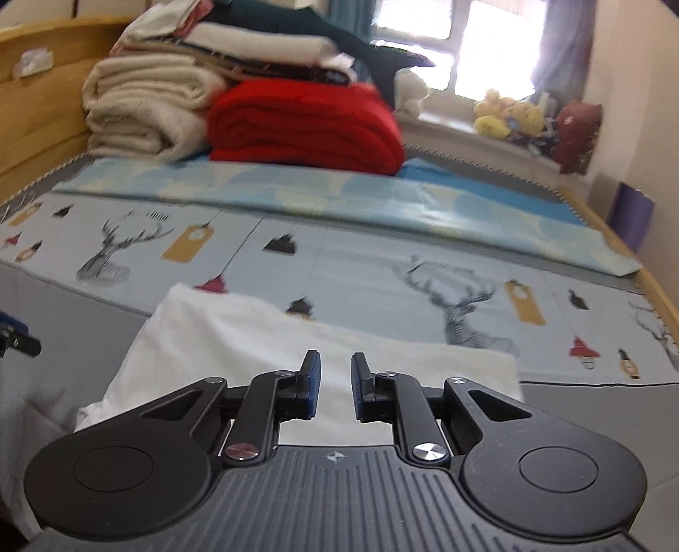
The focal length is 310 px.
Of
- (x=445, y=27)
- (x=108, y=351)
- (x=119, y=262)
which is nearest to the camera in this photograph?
(x=108, y=351)

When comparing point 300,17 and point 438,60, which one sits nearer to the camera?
point 300,17

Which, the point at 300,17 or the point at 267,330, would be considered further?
the point at 300,17

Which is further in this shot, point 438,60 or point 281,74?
point 438,60

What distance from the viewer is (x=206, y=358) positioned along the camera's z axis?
1.024 ft

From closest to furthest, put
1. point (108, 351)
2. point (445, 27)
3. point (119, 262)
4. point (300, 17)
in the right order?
point (108, 351) < point (119, 262) < point (300, 17) < point (445, 27)

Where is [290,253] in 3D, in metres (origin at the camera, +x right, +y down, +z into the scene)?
(-0.078, -0.055, 0.540)

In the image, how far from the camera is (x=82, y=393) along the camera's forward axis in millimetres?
268

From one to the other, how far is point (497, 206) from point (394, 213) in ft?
1.234

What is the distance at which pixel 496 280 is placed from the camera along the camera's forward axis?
21.62 inches

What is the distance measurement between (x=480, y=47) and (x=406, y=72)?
1.020m

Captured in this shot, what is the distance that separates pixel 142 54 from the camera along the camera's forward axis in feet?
2.343

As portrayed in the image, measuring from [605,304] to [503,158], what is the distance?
0.892 metres

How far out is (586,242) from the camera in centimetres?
77.2

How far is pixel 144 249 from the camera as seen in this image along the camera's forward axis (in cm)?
50.1

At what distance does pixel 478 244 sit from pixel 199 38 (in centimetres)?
104.2

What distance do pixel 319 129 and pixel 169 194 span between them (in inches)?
16.41

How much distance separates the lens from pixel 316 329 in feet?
1.308

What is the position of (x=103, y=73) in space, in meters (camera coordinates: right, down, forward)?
(-0.846, -0.773, 0.730)

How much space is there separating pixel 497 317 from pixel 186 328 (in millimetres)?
448

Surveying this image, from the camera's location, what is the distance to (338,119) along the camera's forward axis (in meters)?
0.750

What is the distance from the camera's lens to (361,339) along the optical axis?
39.4cm

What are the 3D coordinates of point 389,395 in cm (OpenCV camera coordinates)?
(1.6, 3.4, 9.3)
